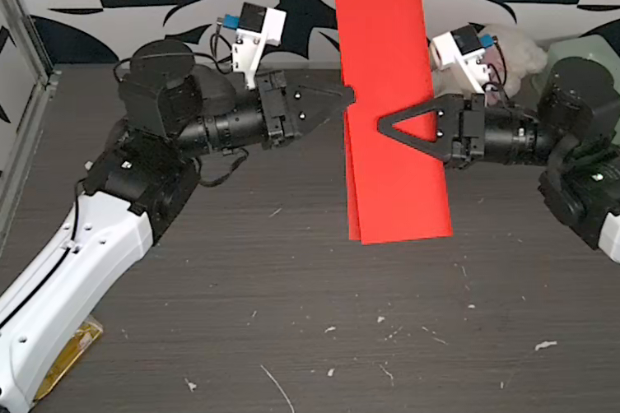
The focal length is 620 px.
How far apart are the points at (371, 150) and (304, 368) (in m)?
0.387
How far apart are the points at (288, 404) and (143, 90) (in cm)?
51.7
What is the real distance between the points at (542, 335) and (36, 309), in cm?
69.6
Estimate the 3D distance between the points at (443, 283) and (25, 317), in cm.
64.8
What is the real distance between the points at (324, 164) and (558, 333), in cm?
49.1
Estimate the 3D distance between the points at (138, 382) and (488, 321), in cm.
49.9
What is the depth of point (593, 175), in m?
0.585
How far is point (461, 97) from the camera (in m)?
0.618
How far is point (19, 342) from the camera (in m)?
0.438
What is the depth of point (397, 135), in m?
0.636
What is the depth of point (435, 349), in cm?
88.5
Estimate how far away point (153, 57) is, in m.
0.553
